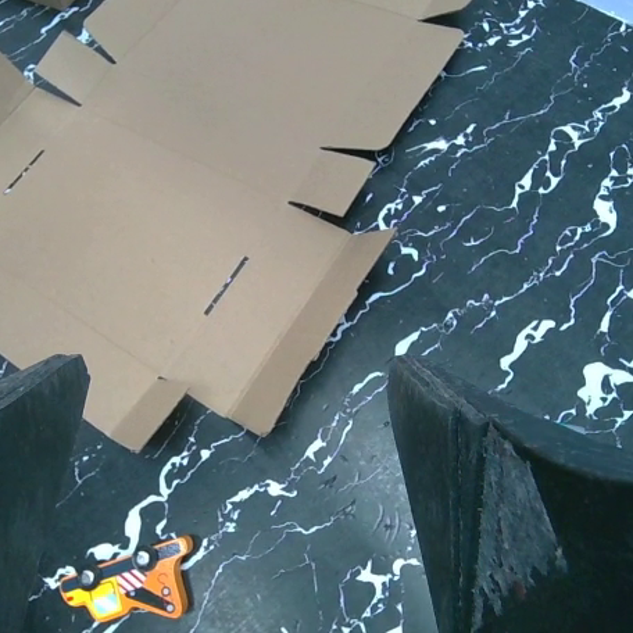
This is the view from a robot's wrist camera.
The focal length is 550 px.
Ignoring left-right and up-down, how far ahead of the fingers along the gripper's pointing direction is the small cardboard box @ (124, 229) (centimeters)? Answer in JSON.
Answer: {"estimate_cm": 28.3}
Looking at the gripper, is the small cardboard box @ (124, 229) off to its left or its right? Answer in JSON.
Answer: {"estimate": "left"}
